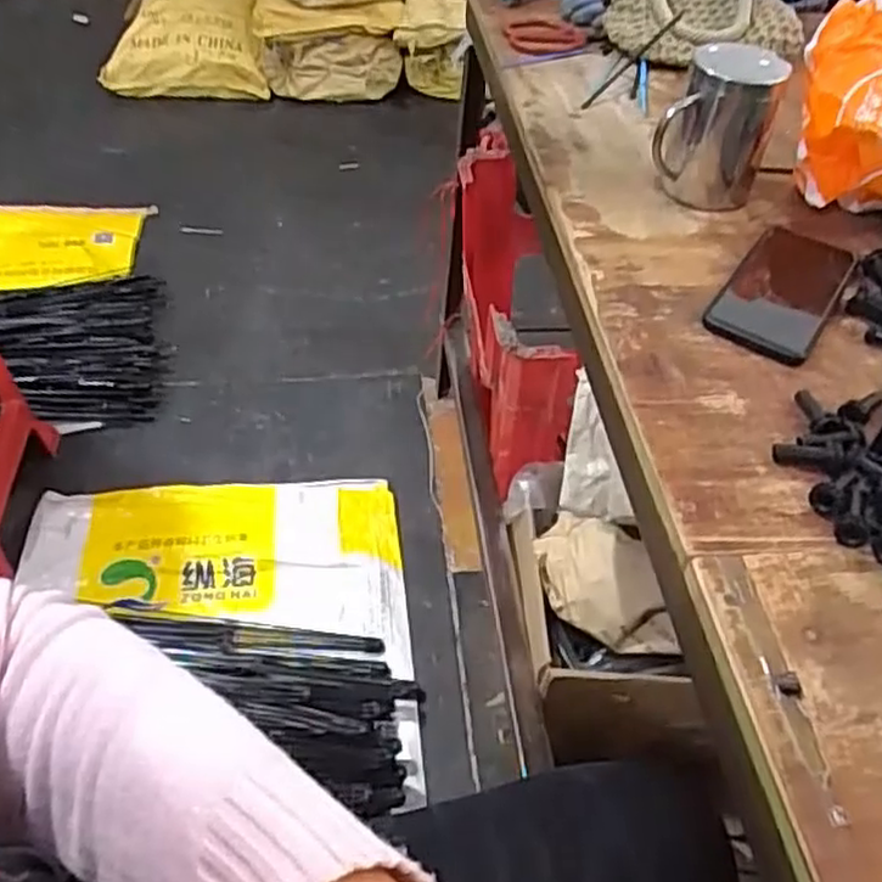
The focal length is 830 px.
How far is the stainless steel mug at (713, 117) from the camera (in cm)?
70.0
